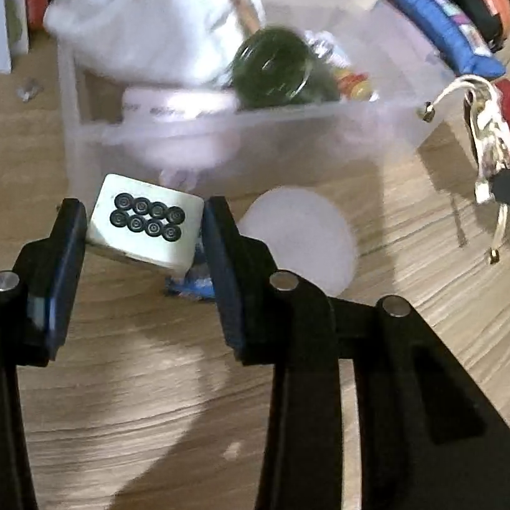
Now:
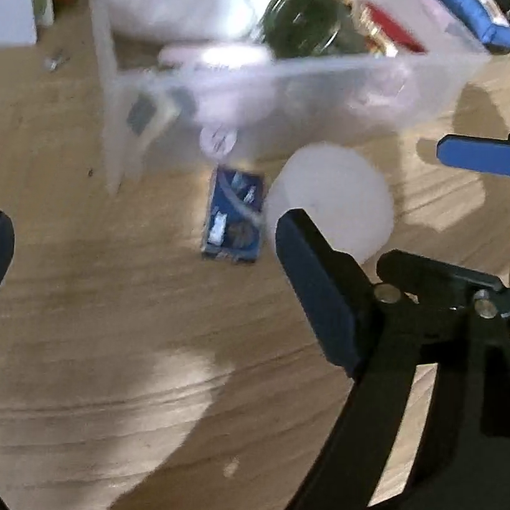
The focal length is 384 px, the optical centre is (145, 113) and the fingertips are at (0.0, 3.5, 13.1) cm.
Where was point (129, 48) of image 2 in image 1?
[100, 83]
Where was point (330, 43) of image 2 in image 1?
[300, 89]
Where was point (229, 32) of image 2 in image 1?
[197, 75]
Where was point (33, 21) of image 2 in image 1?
[8, 50]
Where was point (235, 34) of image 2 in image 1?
[202, 78]
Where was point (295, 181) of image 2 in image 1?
[258, 224]
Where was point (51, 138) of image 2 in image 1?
[22, 172]
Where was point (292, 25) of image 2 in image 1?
[261, 72]
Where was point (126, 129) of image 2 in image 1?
[89, 174]
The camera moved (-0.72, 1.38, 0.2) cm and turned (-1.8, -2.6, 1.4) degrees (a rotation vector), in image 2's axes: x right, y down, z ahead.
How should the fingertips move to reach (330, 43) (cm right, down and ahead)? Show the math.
In image 1: (300, 89)
Lens distortion: too large to triangulate
Depth by eye ≈ 14.7 cm
Right of the camera ≈ 7.8 cm
Down from the camera ≈ -2.9 cm
From the fingertips = (right, down, depth) − fingertips = (7.8, -2.9, 14.7) − (0.0, 3.5, 13.1) = (7.8, -6.4, 1.6) cm
Is that point where the fingertips would close? no
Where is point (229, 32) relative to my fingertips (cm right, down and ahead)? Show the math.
In image 1: (197, 75)
Lens distortion: too large to triangulate
Depth by eye ≈ 17.4 cm
Right of the camera ≈ 3.9 cm
Down from the camera ≈ -3.8 cm
From the fingertips = (right, down, depth) − fingertips = (3.9, -3.8, 17.4) − (0.0, 3.5, 13.1) = (3.9, -7.3, 4.3) cm
Is that point where the fingertips would close? no
